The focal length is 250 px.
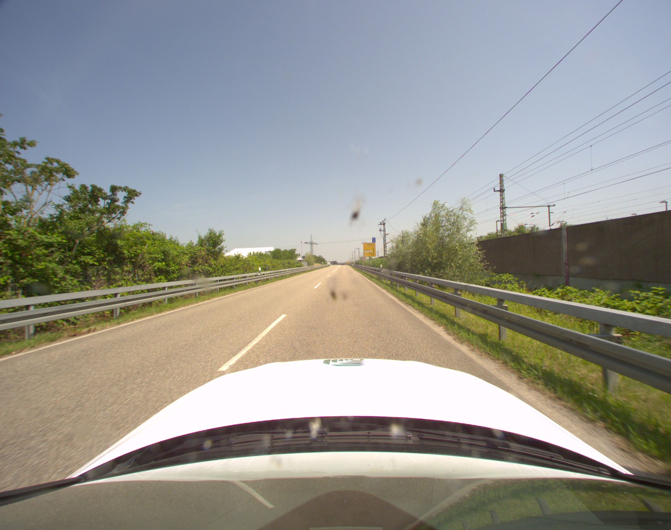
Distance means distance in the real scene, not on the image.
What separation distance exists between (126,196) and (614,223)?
1728 cm

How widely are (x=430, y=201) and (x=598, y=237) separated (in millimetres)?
8022

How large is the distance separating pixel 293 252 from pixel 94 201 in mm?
35732

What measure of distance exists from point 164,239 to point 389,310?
44.6 feet

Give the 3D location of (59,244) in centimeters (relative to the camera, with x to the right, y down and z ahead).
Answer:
(-827, -55, 741)

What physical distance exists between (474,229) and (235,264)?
1595 centimetres

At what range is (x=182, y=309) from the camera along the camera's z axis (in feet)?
27.9

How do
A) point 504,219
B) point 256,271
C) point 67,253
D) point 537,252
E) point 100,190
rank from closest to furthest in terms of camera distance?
point 67,253, point 100,190, point 537,252, point 256,271, point 504,219

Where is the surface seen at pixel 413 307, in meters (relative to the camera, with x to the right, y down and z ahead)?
(2.36, 1.38, 8.10)

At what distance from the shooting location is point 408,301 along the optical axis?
887 centimetres

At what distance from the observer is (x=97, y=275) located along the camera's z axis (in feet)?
27.4

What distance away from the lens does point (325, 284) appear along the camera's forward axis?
16806 millimetres

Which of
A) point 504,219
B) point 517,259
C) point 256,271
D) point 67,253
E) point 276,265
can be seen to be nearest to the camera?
point 67,253

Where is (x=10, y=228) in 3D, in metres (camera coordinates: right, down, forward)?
(-8.12, -0.84, 6.18)

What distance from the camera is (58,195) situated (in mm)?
8001

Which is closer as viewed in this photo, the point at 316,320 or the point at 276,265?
the point at 316,320

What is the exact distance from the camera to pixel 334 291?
1286 cm

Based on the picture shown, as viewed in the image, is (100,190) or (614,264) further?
(614,264)

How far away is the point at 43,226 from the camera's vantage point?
7491 mm

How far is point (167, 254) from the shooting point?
38.2 ft

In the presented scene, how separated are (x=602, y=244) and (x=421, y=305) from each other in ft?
26.0

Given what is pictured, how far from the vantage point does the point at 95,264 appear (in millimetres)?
8467

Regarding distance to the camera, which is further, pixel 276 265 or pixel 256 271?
pixel 276 265
